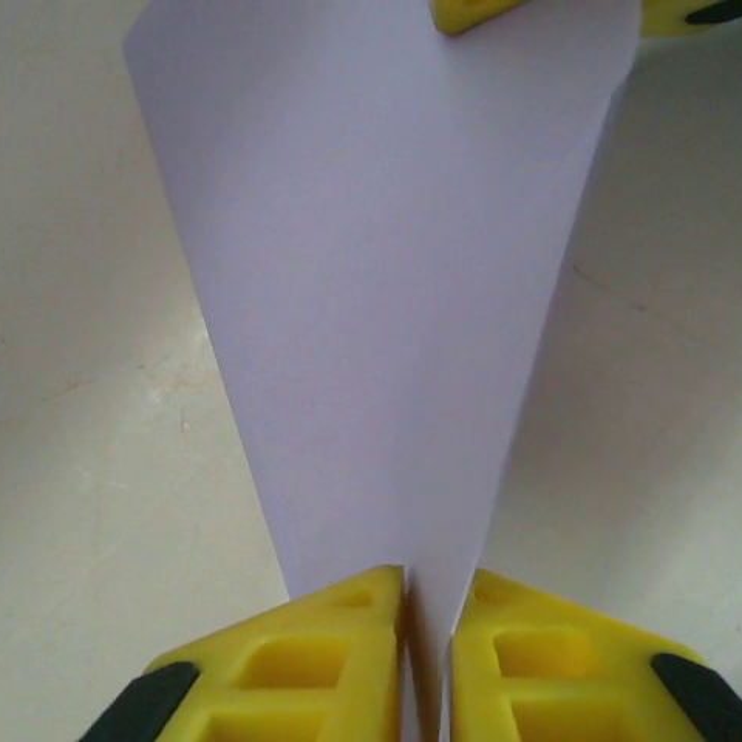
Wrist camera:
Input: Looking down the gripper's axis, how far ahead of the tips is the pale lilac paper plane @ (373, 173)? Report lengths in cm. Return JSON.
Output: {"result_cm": 5.0}
